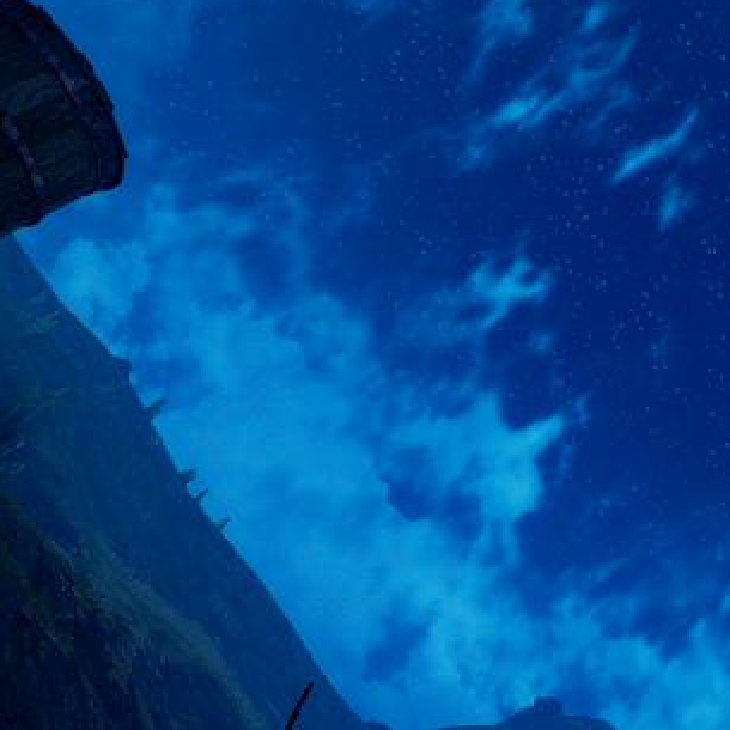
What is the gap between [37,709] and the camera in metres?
21.9

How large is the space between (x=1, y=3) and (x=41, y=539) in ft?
83.0

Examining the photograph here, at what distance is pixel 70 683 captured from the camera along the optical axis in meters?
24.7

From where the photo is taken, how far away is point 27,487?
53.7 metres

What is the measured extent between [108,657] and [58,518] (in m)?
27.1

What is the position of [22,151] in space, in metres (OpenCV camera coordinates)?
(-3.94, -2.44, 10.39)

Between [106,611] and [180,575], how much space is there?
49512mm

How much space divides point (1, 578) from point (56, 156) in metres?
17.2

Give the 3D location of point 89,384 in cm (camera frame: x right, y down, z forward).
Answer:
(-2596, 268, 8128)

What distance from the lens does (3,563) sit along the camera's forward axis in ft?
81.9

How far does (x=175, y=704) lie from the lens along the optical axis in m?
47.2

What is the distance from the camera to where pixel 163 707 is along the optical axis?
142ft

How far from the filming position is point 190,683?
2004 inches

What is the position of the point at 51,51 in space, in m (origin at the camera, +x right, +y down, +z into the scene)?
(-3.63, -3.68, 10.58)

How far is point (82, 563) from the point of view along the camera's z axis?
53.3 meters

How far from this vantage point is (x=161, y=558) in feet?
261
